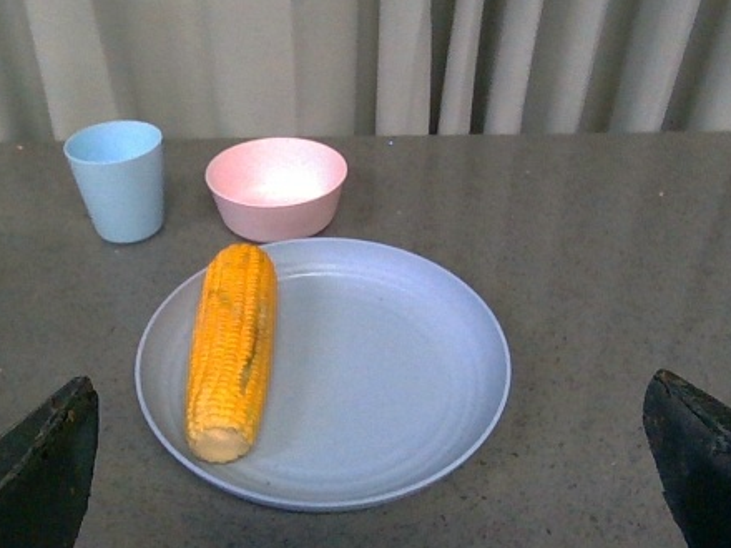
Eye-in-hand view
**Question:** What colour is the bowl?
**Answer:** The bowl is pink.

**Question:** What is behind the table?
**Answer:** Light-coloured curtains hang behind the table.

**Question:** whats closer to the camera the surface at x=442, y=278 or the corn @ x=233, y=351
**Answer:** corn @ x=233, y=351

**Question:** I'd like to know how much farther the surface at x=223, y=132 is than the surface at x=7, y=444 from where the camera is. Measure in centimetres.
**Answer:** 63.1

**Question:** I'm trying to figure out if the surface at x=489, y=542 or the surface at x=29, y=381 is closer to the camera. Which?
**Answer:** surface at x=489, y=542

**Question:** Given the plate @ x=399, y=367 and the surface at x=233, y=95, return the one farther from the camera.
**Answer:** surface at x=233, y=95

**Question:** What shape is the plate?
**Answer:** The plate is round.

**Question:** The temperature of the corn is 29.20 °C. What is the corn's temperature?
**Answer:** 29.20 °C

